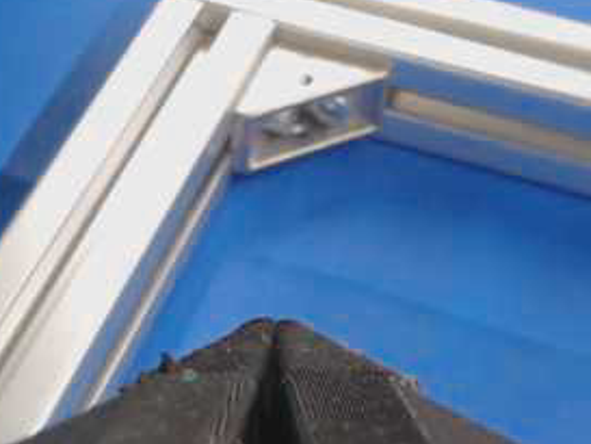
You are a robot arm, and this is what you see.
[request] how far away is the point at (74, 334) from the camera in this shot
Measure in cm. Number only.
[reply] 25.9
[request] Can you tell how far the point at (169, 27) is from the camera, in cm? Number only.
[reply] 32.8
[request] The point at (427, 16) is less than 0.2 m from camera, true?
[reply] No.
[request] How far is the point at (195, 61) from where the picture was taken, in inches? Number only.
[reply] 13.0
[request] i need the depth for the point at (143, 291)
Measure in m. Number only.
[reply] 0.290
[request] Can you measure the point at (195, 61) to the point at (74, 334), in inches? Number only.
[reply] 3.7
